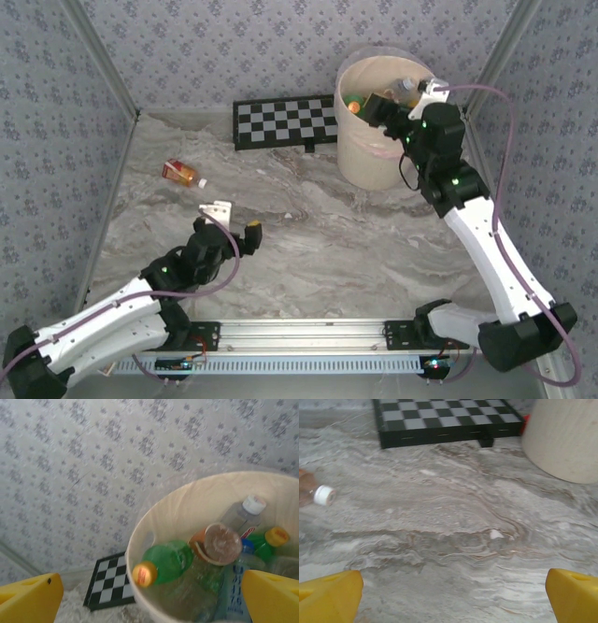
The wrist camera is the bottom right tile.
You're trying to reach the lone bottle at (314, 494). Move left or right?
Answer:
left
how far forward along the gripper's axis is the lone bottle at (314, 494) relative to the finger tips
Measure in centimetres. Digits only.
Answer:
18.7
